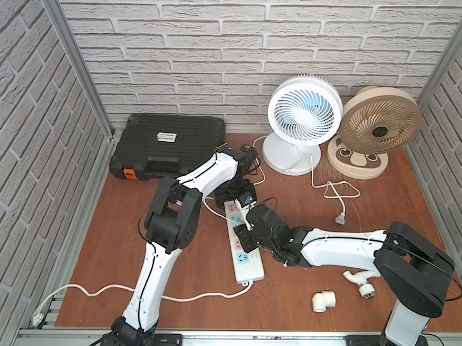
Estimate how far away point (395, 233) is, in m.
0.51
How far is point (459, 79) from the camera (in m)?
0.96
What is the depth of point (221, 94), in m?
1.14
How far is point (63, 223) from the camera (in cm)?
96.8
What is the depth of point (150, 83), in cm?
109.9
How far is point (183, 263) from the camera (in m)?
0.90
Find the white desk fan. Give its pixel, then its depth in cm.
(305, 111), 90.4 cm
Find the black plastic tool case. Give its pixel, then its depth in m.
(150, 146), 1.099 m
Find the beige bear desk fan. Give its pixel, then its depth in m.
(377, 122), 0.918 m
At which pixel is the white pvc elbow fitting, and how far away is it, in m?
(321, 300), 0.808 m
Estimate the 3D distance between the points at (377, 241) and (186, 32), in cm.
79.1
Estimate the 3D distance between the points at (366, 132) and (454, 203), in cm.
36.7
